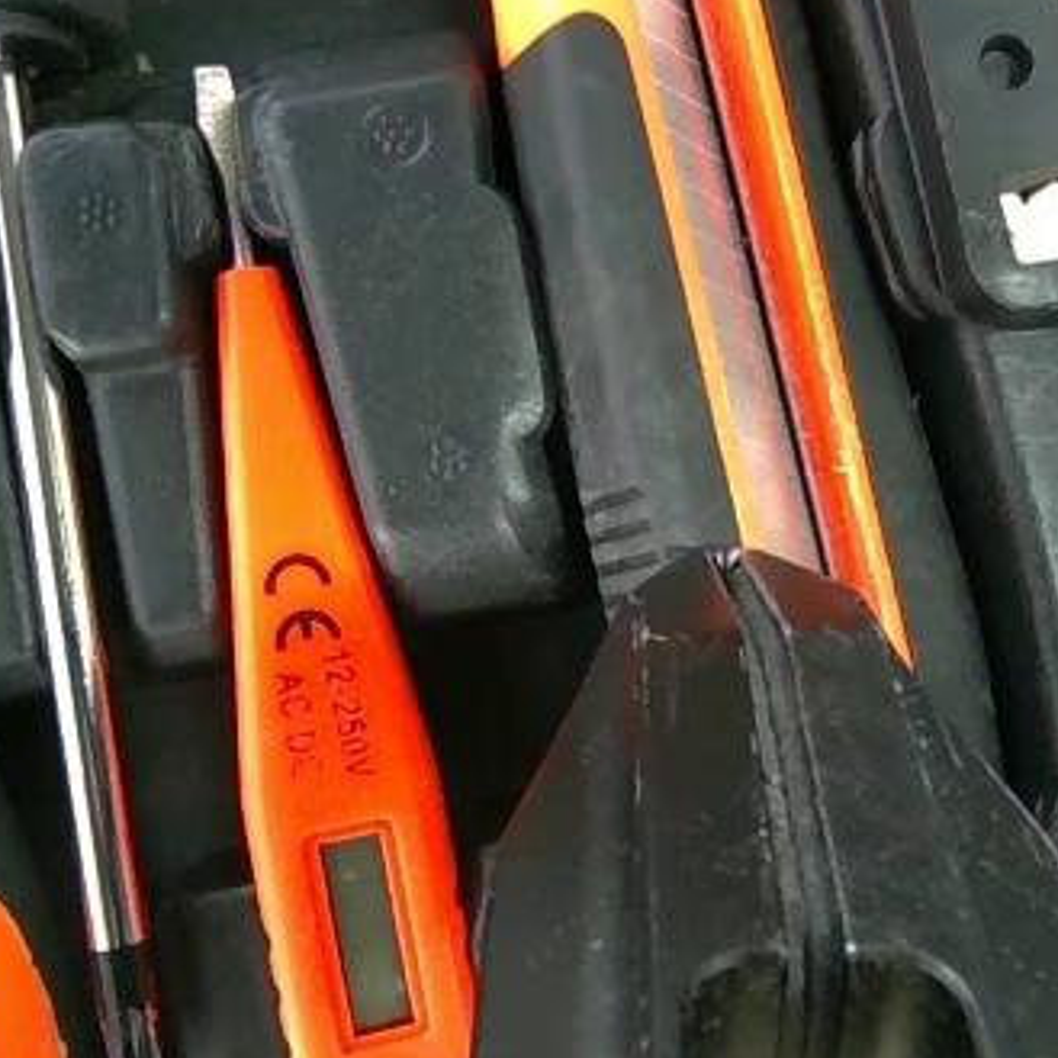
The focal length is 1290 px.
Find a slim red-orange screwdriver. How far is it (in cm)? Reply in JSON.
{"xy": [329, 821], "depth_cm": 10.9}
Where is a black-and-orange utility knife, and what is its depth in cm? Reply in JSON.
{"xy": [673, 239], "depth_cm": 11.0}
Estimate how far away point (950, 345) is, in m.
0.112
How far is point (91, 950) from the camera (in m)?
0.111
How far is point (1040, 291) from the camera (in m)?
0.106
